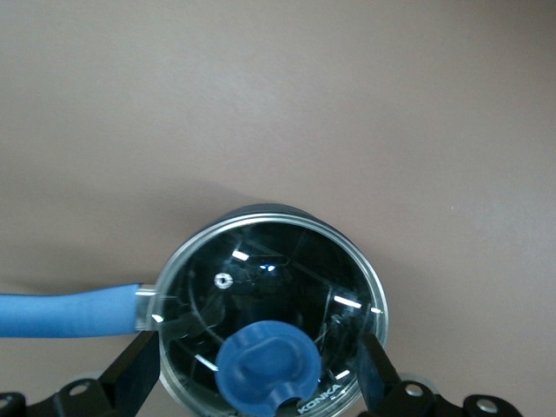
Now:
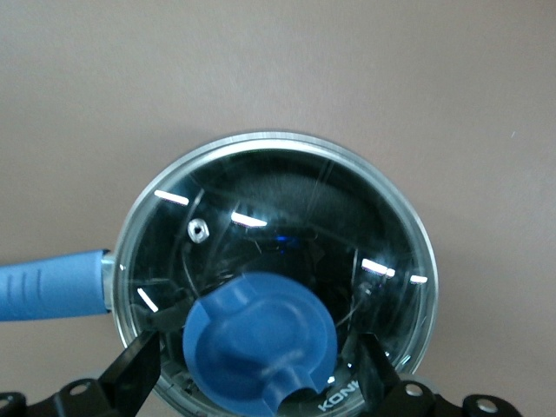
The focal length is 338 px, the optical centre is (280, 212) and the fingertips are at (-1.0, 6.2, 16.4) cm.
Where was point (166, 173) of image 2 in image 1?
[198, 236]
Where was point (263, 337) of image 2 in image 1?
[269, 362]
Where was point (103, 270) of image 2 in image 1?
[139, 300]
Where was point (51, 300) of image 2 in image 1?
[98, 322]
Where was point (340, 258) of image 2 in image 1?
[317, 295]
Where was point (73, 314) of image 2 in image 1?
[112, 333]
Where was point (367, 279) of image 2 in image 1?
[337, 312]
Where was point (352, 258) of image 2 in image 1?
[326, 295]
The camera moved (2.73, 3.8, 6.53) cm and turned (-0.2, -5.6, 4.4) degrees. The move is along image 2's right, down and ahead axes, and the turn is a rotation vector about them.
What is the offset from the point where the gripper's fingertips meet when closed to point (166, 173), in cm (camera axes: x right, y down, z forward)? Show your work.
Match in image 1: (198, 236)
Lens distortion: small
Corrected for the turn = (198, 236) rotated by (0.2, 5.6, -4.4) degrees = (234, 239)
Shift in x = 234 - 166 = 68 px
Pixels from centre = 234 - 280 = -46 px
Depth = (focal length × move right - pixels from centre × move ahead) / shift = (338 × 2.73 - (-46) × 6.53) / 68 = (922.74 - (-300.38)) / 68 = 1223.12 / 68 = 18.0 cm
Right of the camera = (x - centre x) × depth / focal length = (166 - 280) × 18.0 / 338 = -6.1 cm
Down from the camera = (y - centre y) × depth / focal length = (173 - 212) × 18.0 / 338 = -2.1 cm
From the fingertips = (right, down, depth) - fingertips = (-6.1, -2.1, 18.0) - (-1.0, 6.2, 16.4) = (-5.1, -8.3, 1.6) cm
Is that point where the fingertips would close? no
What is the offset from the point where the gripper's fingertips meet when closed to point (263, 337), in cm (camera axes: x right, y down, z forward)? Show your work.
Match in image 1: (269, 362)
Lens distortion: small
Corrected for the turn = (269, 362) rotated by (0.2, 5.6, -4.4) degrees = (314, 360)
Shift in x = 314 - 263 = 51 px
Pixels from centre = 314 - 280 = 34 px
Depth = (focal length × move right - pixels from centre × move ahead) / shift = (338 × 2.73 - 34 × 6.53) / 51 = (922.74 - 222.02) / 51 = 700.72 / 51 = 13.7 cm
Right of the camera = (x - centre x) × depth / focal length = (263 - 280) × 13.7 / 338 = -0.7 cm
Down from the camera = (y - centre y) × depth / focal length = (337 - 212) × 13.7 / 338 = 5.1 cm
From the fingertips = (right, down, depth) - fingertips = (-0.7, 5.1, 13.7) - (-1.0, 6.2, 16.4) = (0.3, -1.1, -2.7) cm
Is that point where the fingertips would close? maybe
